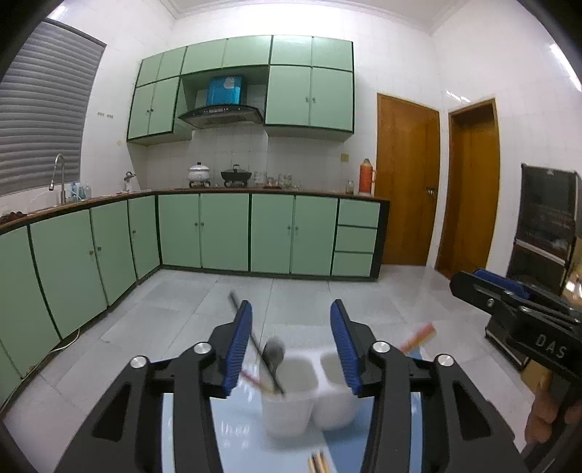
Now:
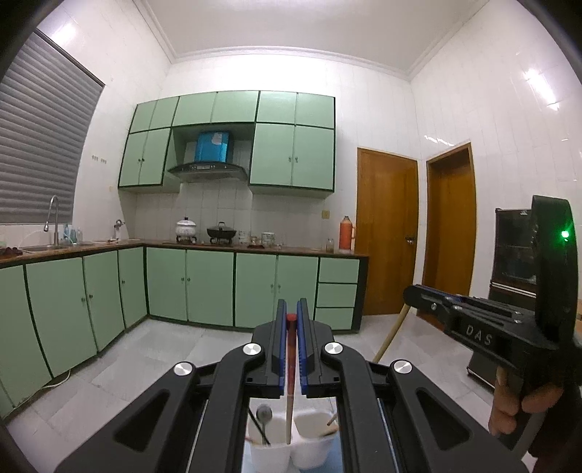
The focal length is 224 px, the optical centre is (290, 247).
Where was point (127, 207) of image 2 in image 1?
[137, 160]
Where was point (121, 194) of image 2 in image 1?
[131, 147]
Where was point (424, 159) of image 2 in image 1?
[446, 110]
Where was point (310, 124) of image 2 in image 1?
[327, 66]
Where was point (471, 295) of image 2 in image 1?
[491, 253]
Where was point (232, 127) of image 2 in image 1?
[245, 71]
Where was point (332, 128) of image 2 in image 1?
[350, 71]
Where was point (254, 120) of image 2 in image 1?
[267, 63]
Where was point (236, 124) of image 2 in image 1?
[249, 67]
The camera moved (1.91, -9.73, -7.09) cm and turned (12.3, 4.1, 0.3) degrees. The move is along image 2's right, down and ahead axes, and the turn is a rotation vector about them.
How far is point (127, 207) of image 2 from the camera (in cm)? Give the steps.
Same point in image 1: (137, 160)
Lens distortion: too large to triangulate
Estimated depth: about 209.7 cm
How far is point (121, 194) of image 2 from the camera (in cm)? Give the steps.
Same point in image 1: (131, 147)
Lens distortion: too large to triangulate
Estimated depth: about 195.0 cm
